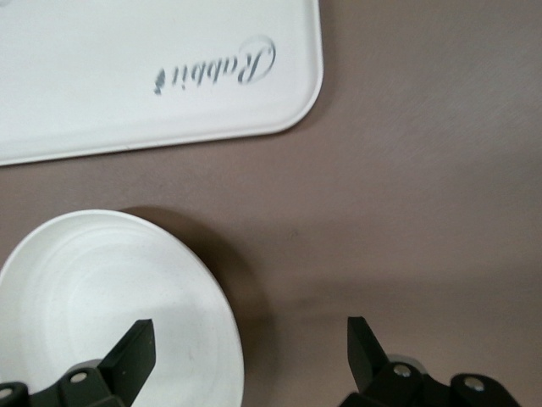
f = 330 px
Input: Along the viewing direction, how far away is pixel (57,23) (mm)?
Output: 241mm
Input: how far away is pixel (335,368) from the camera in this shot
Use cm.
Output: 21.7cm
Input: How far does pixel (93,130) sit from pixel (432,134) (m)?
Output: 0.232m
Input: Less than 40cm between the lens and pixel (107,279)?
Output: yep
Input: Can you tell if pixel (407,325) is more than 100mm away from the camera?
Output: yep
